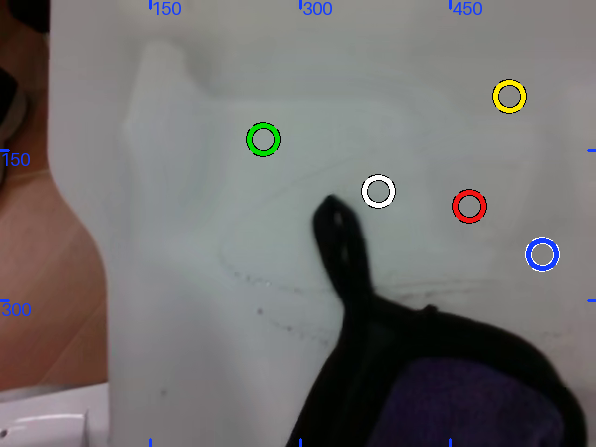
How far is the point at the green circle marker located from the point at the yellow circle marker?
0.108m
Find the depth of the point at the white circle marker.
0.238m
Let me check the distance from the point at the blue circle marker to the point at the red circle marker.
0.034m
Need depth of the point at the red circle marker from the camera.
0.232m
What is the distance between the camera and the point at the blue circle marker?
0.225m
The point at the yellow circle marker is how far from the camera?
0.245m
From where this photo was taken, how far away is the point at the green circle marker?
0.250m
